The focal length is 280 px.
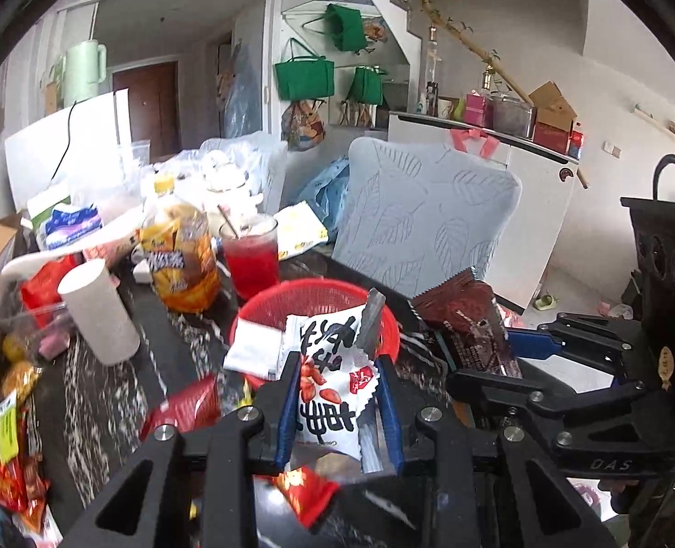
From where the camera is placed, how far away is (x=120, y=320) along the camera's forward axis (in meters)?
0.28

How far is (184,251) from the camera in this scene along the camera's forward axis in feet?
1.05

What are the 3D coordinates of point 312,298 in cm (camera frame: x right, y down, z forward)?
(-3.2, 3.2, 36.3)

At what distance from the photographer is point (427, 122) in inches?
56.34

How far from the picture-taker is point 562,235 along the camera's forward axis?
182.9cm

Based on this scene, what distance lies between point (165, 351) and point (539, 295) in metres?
2.12

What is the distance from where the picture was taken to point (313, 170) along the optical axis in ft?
6.89

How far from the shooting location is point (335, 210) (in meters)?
1.69

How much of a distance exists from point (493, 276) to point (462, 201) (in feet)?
4.00

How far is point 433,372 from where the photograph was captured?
30.8 cm

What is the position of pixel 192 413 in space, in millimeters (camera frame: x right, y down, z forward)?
(-115, 109, 180)

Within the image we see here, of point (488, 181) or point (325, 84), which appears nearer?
point (488, 181)

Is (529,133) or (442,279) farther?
(529,133)

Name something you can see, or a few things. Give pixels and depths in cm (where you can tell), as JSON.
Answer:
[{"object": "white snack packet", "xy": [334, 382], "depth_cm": 9.9}, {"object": "white folded packet", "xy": [254, 348], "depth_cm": 24.9}, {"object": "dark marbled table", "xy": [92, 391]}]

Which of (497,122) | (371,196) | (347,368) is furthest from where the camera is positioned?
(497,122)

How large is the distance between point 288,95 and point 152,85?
2.46m

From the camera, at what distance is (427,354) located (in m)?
0.33

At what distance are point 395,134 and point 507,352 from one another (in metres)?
1.75
